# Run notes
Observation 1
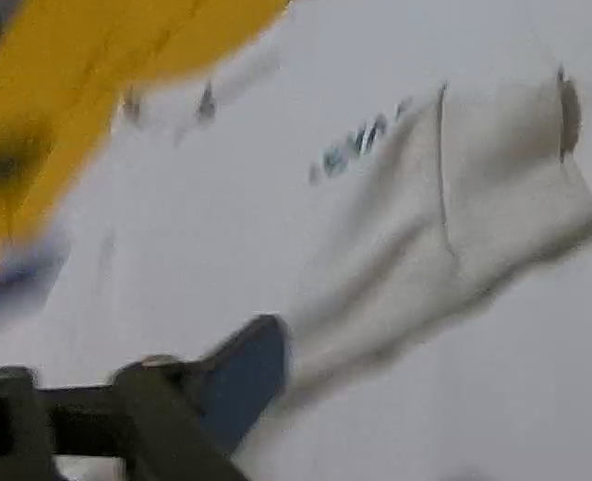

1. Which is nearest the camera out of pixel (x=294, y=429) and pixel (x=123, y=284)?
pixel (x=294, y=429)
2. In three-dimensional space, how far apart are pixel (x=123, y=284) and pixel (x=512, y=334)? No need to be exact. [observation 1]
0.23 m
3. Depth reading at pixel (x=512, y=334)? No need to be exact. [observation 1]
0.20 m
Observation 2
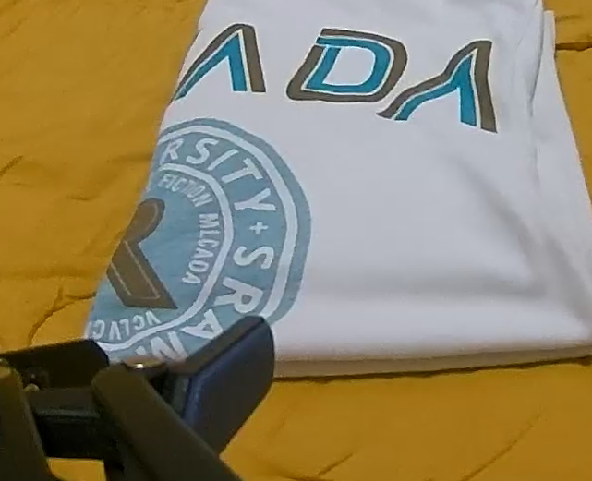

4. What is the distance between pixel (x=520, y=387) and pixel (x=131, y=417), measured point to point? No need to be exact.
0.21 m
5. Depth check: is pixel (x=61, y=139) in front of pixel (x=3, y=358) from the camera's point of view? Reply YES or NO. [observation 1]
NO
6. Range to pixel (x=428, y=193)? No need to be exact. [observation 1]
0.26 m
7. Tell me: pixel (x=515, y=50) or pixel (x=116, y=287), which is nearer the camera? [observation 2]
pixel (x=116, y=287)
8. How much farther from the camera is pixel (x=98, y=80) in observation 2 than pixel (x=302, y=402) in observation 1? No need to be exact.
0.24 m
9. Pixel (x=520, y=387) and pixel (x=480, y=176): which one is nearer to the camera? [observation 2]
pixel (x=520, y=387)
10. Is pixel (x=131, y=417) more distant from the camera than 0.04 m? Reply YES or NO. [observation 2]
YES
